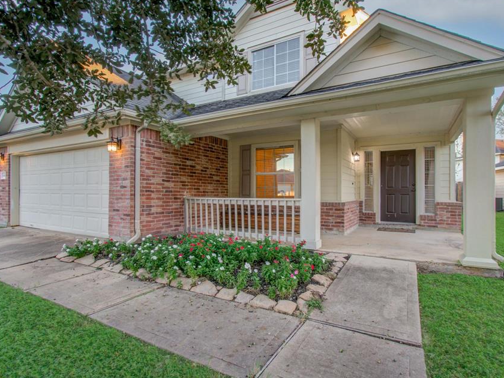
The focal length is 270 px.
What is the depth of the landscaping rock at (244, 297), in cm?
298.8
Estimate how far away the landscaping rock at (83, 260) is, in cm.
448.8
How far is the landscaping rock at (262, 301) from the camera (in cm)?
286.9
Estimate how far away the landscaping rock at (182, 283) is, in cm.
343.2
